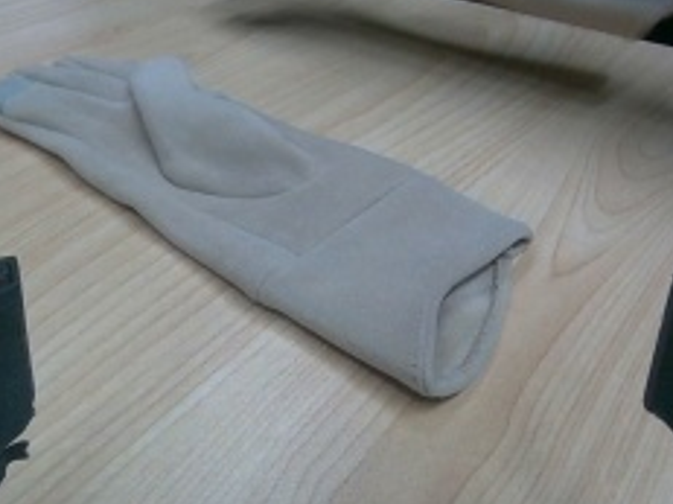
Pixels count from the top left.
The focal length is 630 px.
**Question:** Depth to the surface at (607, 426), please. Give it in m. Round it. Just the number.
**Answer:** 0.16

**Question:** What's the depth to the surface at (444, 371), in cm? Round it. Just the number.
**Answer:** 17

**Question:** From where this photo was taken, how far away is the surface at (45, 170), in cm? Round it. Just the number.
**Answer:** 24

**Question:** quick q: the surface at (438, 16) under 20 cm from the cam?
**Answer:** No

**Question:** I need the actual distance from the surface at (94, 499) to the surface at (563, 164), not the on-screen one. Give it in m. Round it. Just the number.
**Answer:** 0.21

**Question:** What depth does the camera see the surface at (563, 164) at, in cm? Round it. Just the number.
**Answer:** 26

